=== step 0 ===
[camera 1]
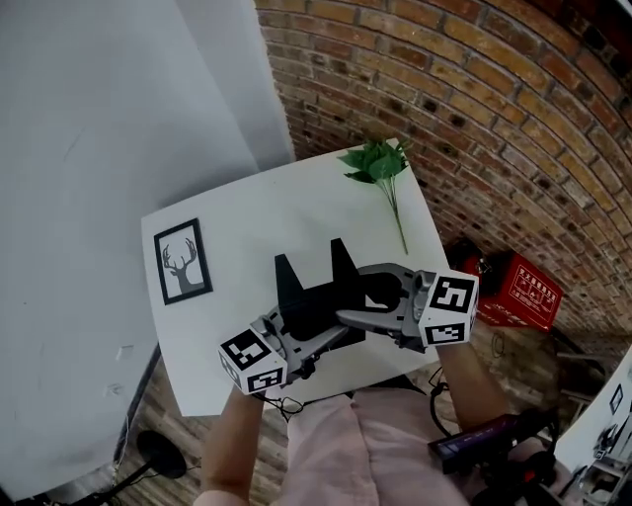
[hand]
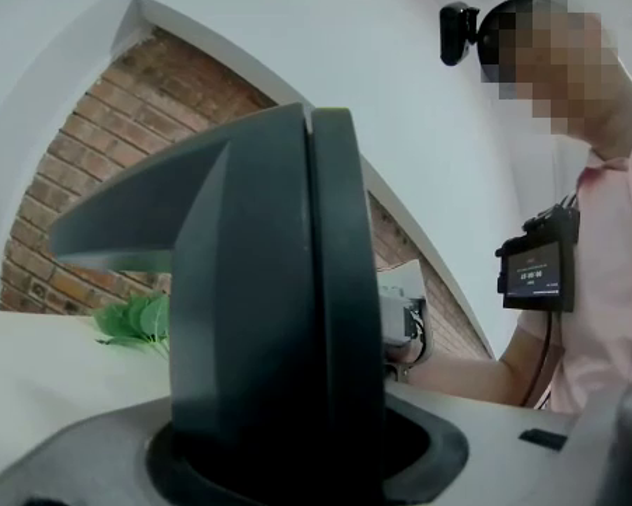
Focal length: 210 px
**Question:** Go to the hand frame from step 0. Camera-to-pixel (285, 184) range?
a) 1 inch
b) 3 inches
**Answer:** b

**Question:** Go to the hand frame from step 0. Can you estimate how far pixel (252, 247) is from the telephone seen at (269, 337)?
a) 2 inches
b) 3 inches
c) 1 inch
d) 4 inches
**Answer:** c

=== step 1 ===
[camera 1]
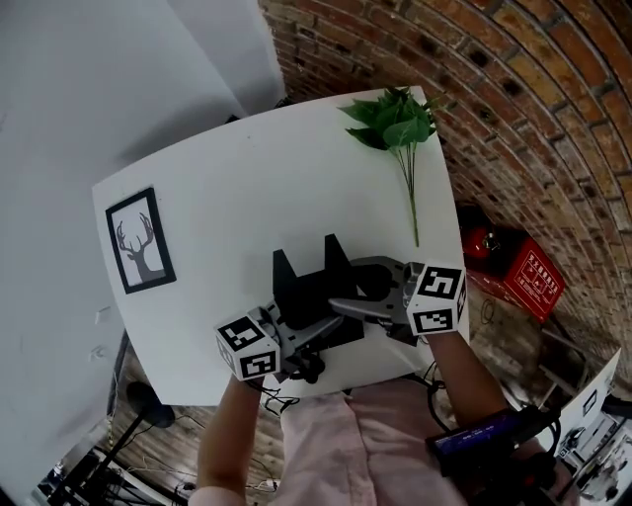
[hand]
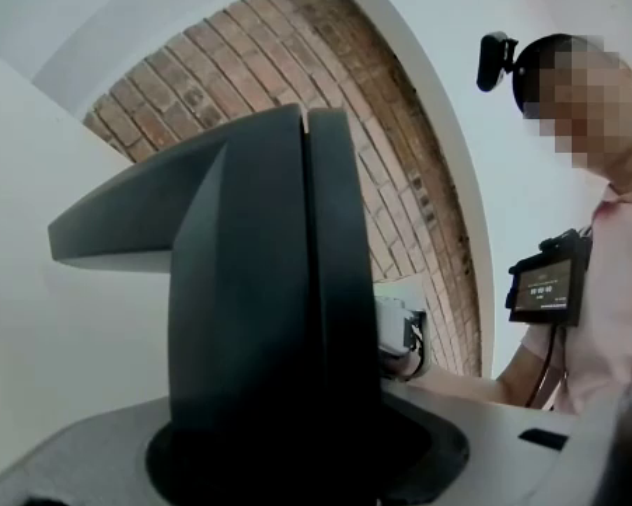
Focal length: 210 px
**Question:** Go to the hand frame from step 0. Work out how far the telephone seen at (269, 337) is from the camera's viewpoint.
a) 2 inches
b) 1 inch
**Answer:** a

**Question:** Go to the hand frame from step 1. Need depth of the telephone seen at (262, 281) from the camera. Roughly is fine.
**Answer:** 3 inches

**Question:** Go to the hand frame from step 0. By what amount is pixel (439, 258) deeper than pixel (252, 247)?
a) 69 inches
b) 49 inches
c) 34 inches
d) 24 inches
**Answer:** c

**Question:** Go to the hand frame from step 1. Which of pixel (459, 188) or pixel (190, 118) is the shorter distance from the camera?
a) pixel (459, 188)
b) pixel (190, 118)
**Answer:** b

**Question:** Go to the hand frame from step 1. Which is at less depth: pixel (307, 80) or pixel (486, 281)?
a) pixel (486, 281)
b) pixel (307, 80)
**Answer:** b

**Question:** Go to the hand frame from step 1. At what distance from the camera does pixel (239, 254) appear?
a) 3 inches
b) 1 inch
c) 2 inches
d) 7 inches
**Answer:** a

